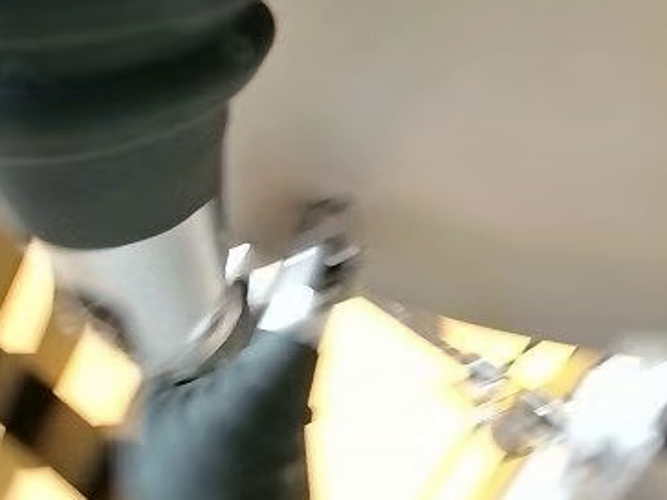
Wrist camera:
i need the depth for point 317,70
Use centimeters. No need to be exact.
11cm.
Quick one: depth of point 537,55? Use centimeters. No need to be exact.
9cm.
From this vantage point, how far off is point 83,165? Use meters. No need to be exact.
0.08m.
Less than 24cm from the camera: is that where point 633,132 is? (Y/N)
Y.
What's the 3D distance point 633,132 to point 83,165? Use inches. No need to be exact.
4in.
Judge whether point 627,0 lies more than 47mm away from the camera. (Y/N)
Y.
